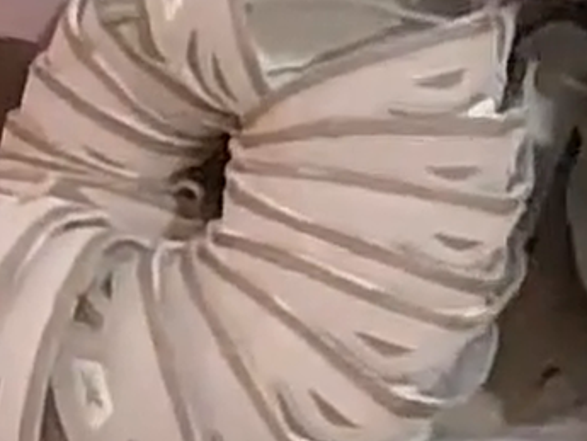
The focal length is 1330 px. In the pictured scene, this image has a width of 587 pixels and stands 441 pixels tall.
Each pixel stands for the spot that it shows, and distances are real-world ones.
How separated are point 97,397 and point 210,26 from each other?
227 millimetres

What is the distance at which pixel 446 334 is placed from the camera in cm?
69.4

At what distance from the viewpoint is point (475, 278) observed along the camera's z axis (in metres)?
0.701

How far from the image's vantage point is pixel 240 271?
0.710 meters

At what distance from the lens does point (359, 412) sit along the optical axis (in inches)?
27.05

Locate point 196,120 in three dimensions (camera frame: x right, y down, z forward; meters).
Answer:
(-0.059, -0.061, 0.811)

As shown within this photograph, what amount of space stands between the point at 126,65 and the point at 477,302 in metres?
0.273

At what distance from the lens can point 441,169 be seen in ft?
2.350

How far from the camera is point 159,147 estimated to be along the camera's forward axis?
0.828 meters

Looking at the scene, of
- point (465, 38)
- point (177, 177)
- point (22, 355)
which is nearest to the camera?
point (22, 355)

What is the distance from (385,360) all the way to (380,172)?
0.098 meters

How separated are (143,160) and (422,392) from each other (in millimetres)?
241

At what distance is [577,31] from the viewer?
3.326 ft

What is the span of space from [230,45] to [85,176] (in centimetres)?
13.2

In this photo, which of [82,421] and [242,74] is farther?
[242,74]

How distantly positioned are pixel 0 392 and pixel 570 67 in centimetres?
53.6

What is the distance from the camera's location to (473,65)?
28.81 inches

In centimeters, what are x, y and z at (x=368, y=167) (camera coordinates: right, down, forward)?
(3.9, -2.8, 70.2)

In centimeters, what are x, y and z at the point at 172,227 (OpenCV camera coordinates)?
(-7.5, 0.4, 82.0)

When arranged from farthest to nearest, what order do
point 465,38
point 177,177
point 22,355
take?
1. point 177,177
2. point 465,38
3. point 22,355

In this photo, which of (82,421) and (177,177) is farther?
(177,177)

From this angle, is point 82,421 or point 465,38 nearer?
point 82,421

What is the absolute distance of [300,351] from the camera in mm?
685
